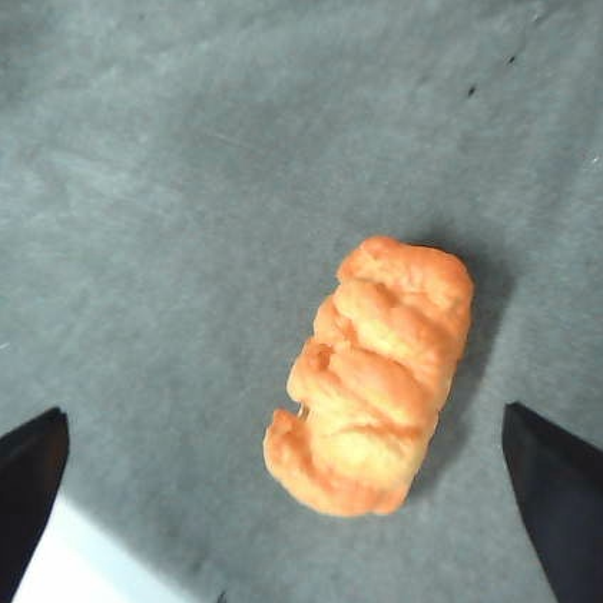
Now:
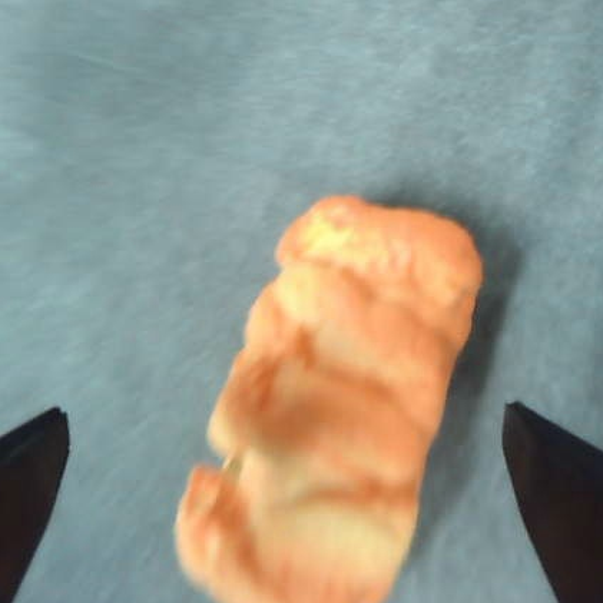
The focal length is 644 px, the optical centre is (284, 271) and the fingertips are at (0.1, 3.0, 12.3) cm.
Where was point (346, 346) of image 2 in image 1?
[376, 333]
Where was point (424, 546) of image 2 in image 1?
[434, 481]
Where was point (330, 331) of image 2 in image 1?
[365, 324]
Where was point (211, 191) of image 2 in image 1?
[298, 231]
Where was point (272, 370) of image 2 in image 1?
[329, 349]
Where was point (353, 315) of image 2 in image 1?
[380, 313]
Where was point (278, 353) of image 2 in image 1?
[333, 337]
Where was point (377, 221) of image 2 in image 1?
[402, 253]
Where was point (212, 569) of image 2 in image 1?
[284, 469]
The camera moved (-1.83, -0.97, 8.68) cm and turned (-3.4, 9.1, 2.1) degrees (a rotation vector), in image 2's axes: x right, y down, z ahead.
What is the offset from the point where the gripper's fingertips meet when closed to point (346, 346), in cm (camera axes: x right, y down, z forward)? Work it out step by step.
Same point in image 1: (376, 333)
Lens distortion: small
With the camera's turn undone = (376, 333) rotated by (3.4, -9.1, -2.1) degrees = (274, 293)
Disparity in x = 274 − 346 = -72 px
Pixels from centre = 274 − 284 = -10 px
Depth = (focal length × move right − pixels from centre × move ahead) / disparity = (644 × (-1.83) − (-10) × 8.68) / (-72) = (-1178.52 − (-86.8)) / (-72) = -1091.72 / (-72) = 15.2 cm
Right of the camera = (x − centre x) × depth / focal length = (346 − 284) × 15.2 / 644 = 1.5 cm
Down from the camera = (y − centre y) × depth / focal length = (346 − 271) × 15.2 / 644 = 1.8 cm
From the fingertips = (right, down, depth) − fingertips = (1.5, 1.8, 15.2) − (0.1, 3.0, 12.3) = (1.4, -1.2, 2.9) cm
Between the fingers? no
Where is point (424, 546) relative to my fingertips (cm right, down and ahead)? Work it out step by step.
Same point in image 1: (434, 481)
Lens distortion: small
With the camera's turn undone = (434, 481) rotated by (3.4, -9.1, -2.1) degrees = (334, 431)
Disparity in y = 431 − 546 = -115 px
Pixels from centre = 431 − 271 = 160 px
Depth = (focal length × move down − pixels from centre × move ahead) / disparity = (644 × (-0.97) − 160 × 8.68) / (-115) = (-624.68 − 1388.8) / (-115) = -2013.48 / (-115) = 17.5 cm
Right of the camera = (x − centre x) × depth / focal length = (424 − 284) × 17.5 / 644 = 3.8 cm
Down from the camera = (y − centre y) × depth / focal length = (546 − 271) × 17.5 / 644 = 7.5 cm
From the fingertips = (right, down, depth) − fingertips = (3.8, 7.5, 17.5) − (0.1, 3.0, 12.3) = (3.7, 4.5, 5.2) cm
Between the fingers? no
